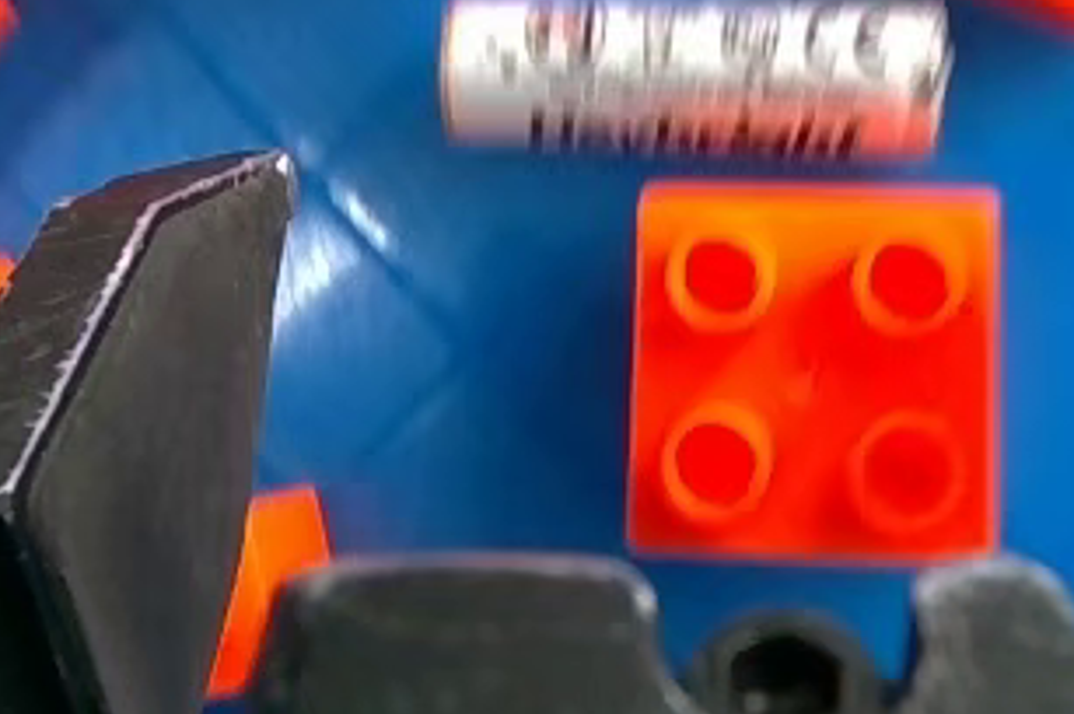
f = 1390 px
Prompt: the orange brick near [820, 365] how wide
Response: about 3.1 cm

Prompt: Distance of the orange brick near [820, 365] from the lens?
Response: about 11.7 cm

